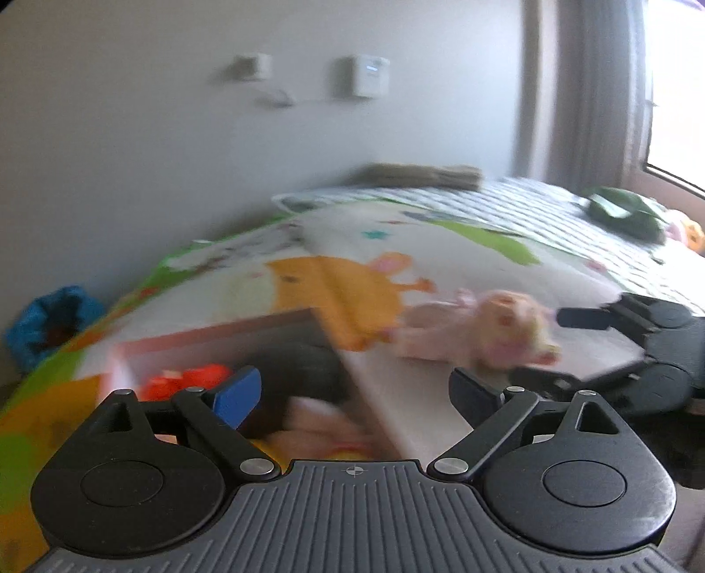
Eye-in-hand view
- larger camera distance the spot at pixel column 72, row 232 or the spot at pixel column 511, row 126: the spot at pixel column 511, row 126
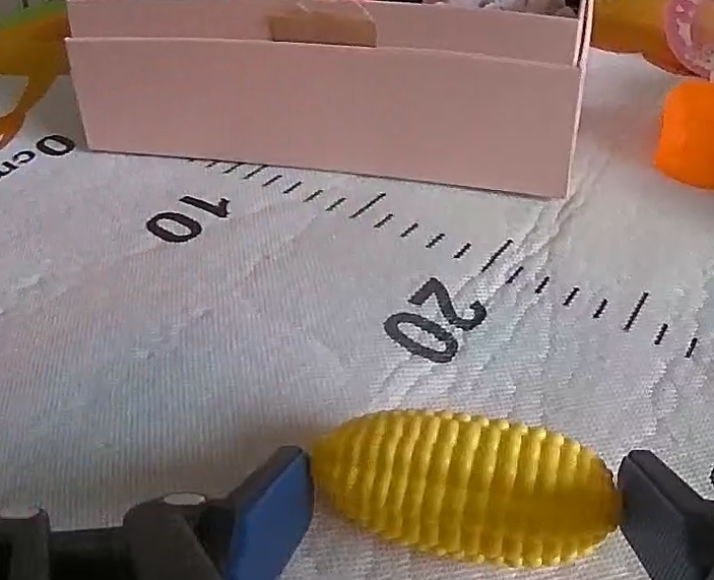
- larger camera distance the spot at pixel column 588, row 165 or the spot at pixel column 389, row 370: the spot at pixel column 588, row 165
